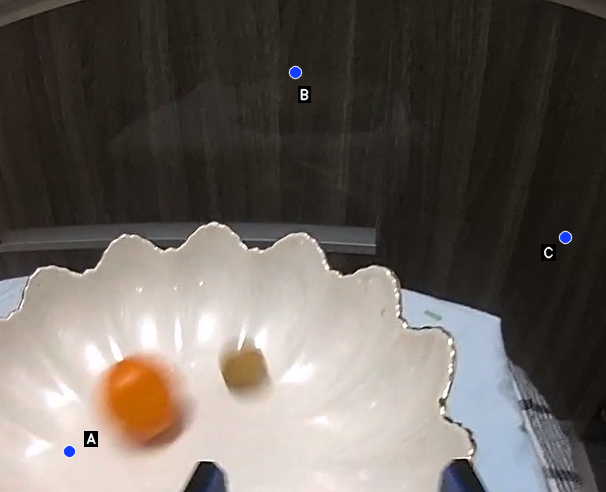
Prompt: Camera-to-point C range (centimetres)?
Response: 53.2 centimeters

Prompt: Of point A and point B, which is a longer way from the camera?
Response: point B

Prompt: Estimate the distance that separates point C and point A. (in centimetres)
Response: 58.3 centimeters

